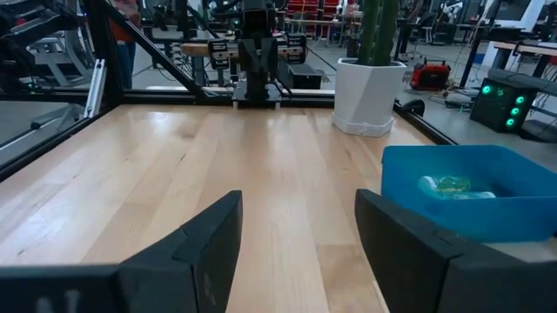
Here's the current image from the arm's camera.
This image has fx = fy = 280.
The spot at pixel (307, 193) is how far from the spot at pixel (238, 277)? (Unit: millimetres) Answer: About 166 millimeters.
Where along the depth axis is the spot at pixel (323, 136), counting from the camera? (Unit: millimetres) Answer: About 576 millimeters.
Which of the spot at pixel (36, 214) and the spot at pixel (238, 277) is the camera farther from? Answer: The spot at pixel (36, 214).
How far away from the viewer does the spot at pixel (459, 15) sit? (Unit: millimetres) Answer: About 3750 millimeters.
What is the distance between the spot at pixel (19, 172) and the spot at pixel (459, 15), measured point to point? (Unit: millimetres) Answer: About 4774 millimeters.
